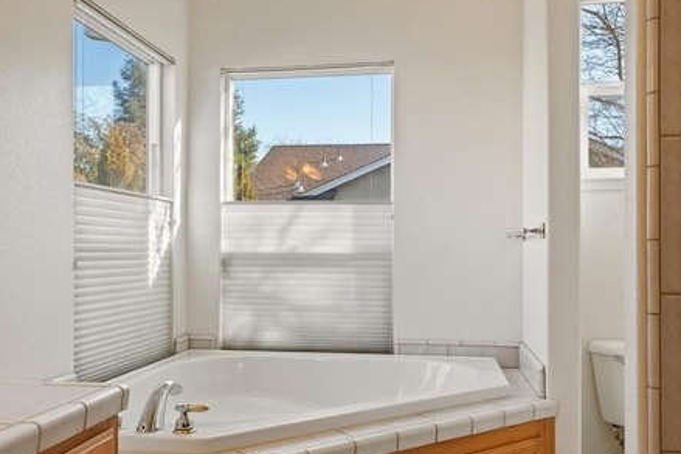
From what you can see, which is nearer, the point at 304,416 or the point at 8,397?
the point at 8,397

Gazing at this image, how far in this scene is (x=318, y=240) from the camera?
3240 mm

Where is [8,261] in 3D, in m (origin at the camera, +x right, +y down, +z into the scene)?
(-1.04, 0.11, 1.89)

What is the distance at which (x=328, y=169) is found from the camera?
10.8 feet

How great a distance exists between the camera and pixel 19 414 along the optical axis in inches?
43.6

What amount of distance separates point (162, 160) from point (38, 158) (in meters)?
1.10

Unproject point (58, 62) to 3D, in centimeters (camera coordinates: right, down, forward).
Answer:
(-100, -58, 218)

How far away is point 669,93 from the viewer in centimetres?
121

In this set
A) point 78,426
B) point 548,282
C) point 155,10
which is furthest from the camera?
point 155,10

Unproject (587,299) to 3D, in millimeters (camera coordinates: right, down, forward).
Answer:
(1196, 355, 2984)

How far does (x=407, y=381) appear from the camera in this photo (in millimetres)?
2904

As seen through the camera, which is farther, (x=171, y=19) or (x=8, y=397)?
(x=171, y=19)

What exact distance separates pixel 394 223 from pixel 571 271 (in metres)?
1.03

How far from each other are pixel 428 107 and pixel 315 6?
812 millimetres

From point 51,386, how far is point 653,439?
1.27 m

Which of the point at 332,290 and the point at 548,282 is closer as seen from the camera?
the point at 548,282

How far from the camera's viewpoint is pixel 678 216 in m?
1.19

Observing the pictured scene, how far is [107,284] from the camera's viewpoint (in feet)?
8.32

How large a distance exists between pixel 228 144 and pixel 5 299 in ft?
5.58

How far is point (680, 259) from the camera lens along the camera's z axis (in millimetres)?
1184

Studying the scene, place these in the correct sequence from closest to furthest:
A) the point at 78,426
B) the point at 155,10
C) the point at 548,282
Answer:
the point at 78,426
the point at 548,282
the point at 155,10

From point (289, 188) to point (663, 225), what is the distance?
90.4 inches

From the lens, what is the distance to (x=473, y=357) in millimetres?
3013
